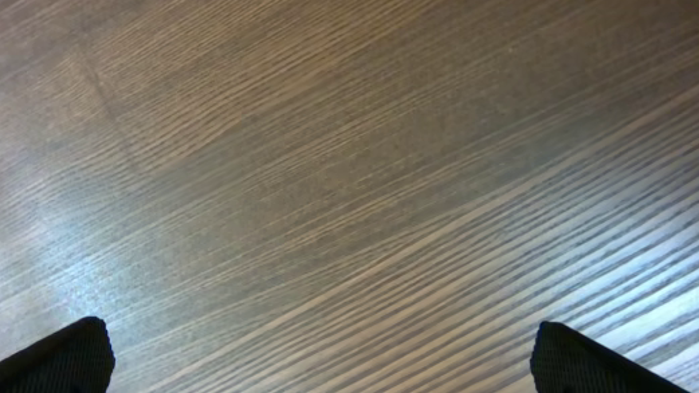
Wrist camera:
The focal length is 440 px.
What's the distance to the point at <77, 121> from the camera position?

0.273 m

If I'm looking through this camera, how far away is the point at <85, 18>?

0.270 m

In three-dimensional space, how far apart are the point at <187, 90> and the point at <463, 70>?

0.176 m

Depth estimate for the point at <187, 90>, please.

0.272 m

